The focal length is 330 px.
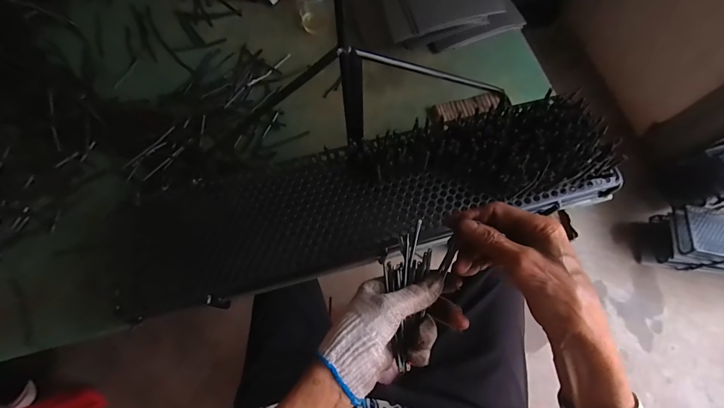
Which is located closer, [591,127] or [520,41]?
[591,127]

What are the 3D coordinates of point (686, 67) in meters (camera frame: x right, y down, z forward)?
(0.944, -0.398, 0.964)

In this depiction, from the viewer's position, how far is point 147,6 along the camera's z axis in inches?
23.38

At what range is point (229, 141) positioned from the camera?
51.1 centimetres

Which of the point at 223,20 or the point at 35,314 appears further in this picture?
the point at 223,20

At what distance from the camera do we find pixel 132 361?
0.903 metres

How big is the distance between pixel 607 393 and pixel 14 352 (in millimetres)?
658

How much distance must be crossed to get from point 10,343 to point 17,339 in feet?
0.045

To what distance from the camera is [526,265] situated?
26.9 cm

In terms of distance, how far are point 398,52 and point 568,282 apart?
0.480 meters

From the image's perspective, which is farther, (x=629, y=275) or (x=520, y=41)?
(x=629, y=275)

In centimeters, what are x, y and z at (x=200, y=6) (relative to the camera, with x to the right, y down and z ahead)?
(-29.6, -36.2, 60.7)

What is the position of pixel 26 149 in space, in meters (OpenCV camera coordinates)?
(-0.495, -0.080, 0.488)

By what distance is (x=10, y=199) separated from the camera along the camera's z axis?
481 millimetres

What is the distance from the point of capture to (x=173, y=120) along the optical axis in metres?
0.505

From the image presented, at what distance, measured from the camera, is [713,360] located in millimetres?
957

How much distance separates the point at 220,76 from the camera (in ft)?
1.824

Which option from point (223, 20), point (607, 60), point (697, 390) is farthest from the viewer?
point (607, 60)

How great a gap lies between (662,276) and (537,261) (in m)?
1.133

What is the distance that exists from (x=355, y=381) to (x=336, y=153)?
25.8 cm

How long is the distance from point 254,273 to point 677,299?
1295 millimetres

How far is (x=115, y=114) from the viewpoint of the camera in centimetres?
51.2

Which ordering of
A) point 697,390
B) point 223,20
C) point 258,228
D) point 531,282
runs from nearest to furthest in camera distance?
point 531,282
point 258,228
point 223,20
point 697,390
